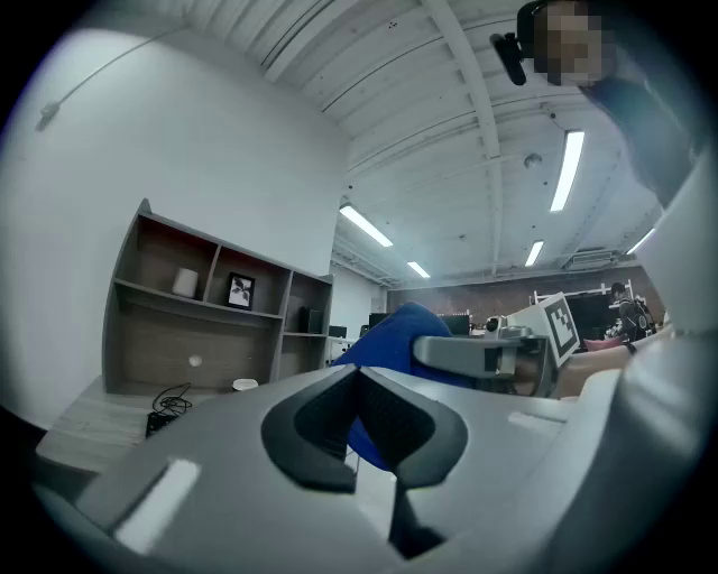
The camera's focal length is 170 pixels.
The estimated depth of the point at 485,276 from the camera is 400.7 cm.
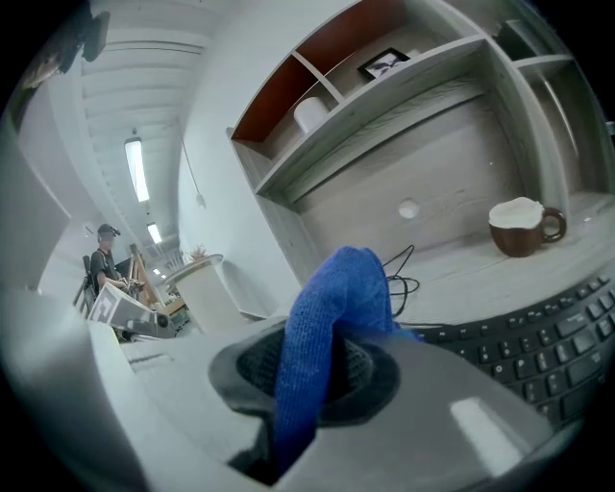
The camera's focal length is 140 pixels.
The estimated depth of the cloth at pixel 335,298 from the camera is 8.3 cm.
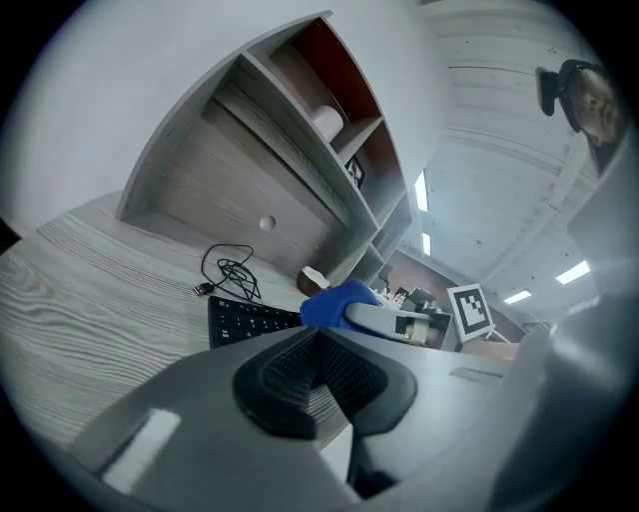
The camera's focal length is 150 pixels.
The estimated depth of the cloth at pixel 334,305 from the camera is 18.5 cm.
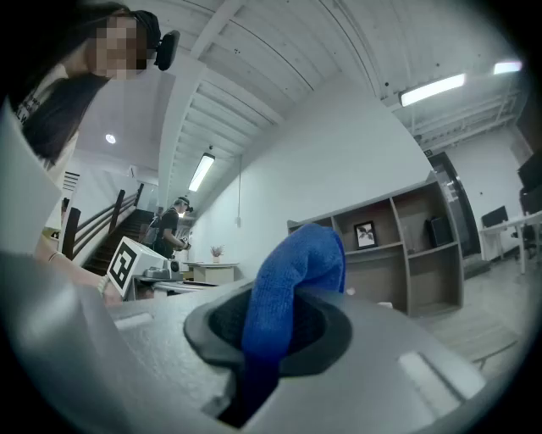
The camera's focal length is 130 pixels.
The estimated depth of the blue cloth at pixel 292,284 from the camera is 8.0 cm.
